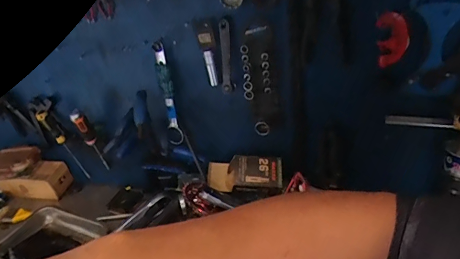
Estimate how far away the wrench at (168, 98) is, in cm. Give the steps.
Edge pixels: (157, 40), (177, 145)
Real span parallel to the image plane ≈ 25.9 cm
Span in pixels = sqrt((177 - 157)^2 + (145 - 40)^2) = 107 px
Focal length ≈ 380 px
Depth = focal length * real span / span in pixels = 380 * 25.9 / 107 = 92.0 cm
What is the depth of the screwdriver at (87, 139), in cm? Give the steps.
Edge pixels: (73, 110), (109, 168)
Real span parallel to the image plane ≈ 18.6 cm
Span in pixels = sqrt((109 - 73)^2 + (168 - 110)^2) = 68 px
Depth = focal length * real span / span in pixels = 380 * 18.6 / 68 = 103.9 cm
